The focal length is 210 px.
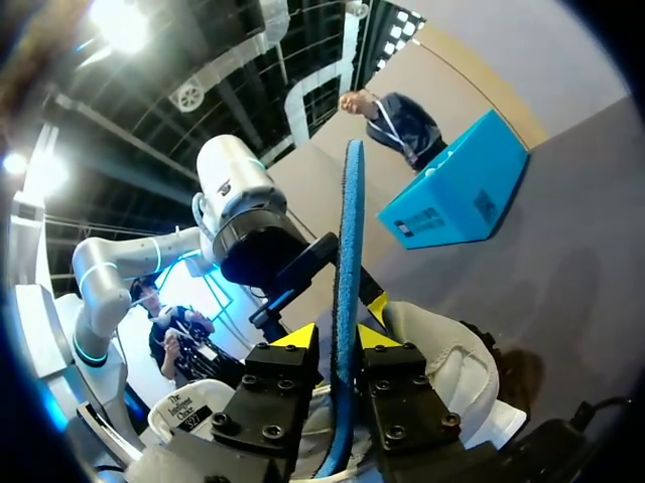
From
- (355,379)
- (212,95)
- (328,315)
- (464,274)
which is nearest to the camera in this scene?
(355,379)

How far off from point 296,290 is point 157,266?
1.658 ft

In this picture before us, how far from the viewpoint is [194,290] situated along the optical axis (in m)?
1.520

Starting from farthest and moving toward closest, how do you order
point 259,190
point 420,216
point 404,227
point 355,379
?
point 404,227 → point 420,216 → point 259,190 → point 355,379

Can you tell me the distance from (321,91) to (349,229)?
604.4cm

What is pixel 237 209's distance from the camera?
220 mm

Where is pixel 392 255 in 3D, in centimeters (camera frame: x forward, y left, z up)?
(72.2, -19.5, -2.7)

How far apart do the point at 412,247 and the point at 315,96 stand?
568.8cm

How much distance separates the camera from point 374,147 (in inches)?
70.98

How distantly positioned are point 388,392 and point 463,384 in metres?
0.047

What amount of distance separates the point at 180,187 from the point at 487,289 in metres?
5.881

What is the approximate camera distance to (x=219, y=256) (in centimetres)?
15.2

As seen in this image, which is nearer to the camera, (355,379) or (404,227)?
(355,379)

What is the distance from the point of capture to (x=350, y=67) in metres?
4.169

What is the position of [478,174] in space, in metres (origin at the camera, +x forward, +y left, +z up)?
(0.284, -0.238, 0.123)

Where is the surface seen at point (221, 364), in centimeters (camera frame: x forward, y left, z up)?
(101.8, 71.0, -72.3)

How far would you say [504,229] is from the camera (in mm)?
255

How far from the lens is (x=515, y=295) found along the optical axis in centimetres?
15.7

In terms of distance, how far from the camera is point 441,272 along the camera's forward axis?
340 mm

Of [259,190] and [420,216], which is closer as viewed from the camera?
[259,190]

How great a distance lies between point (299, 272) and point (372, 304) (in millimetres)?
75

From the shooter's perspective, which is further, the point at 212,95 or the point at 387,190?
the point at 212,95

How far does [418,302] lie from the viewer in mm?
329
